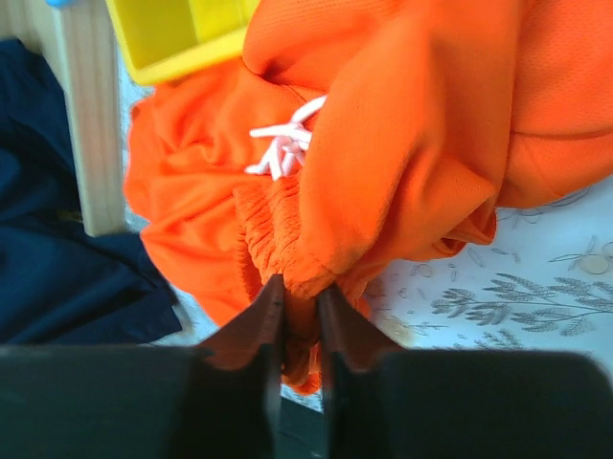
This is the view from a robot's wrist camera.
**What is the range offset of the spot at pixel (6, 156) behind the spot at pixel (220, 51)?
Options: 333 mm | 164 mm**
333 mm

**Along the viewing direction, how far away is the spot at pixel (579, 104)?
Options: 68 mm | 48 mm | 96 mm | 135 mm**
135 mm

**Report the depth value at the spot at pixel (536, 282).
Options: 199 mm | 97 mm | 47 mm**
199 mm

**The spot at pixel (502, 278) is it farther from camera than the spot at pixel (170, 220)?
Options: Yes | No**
No

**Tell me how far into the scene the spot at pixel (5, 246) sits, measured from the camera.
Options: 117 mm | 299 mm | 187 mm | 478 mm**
478 mm

